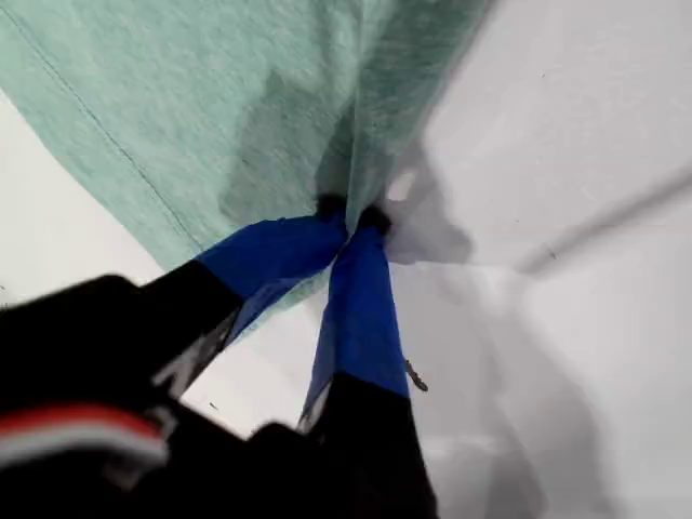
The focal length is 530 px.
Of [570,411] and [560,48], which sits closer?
[560,48]

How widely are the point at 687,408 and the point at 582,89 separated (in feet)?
0.282

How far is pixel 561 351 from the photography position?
13.6 centimetres

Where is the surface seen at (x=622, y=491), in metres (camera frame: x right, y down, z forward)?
(0.082, 0.068, 0.157)

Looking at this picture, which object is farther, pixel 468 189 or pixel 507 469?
pixel 507 469

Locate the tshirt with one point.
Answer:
[217, 109]

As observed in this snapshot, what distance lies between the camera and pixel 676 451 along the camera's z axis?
0.464ft

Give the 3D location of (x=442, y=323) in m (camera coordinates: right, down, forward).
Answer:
(0.028, 0.018, 0.146)

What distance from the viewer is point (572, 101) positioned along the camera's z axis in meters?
0.102

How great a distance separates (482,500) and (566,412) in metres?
0.056

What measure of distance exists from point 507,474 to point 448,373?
0.146 ft

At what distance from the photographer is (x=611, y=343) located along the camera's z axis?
13.0 centimetres

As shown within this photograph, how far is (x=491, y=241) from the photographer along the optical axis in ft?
0.412

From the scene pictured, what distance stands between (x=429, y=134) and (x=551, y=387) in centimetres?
7.8

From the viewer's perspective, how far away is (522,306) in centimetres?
13.3

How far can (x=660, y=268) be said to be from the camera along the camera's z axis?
0.376ft

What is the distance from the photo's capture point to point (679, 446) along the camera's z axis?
0.140 meters
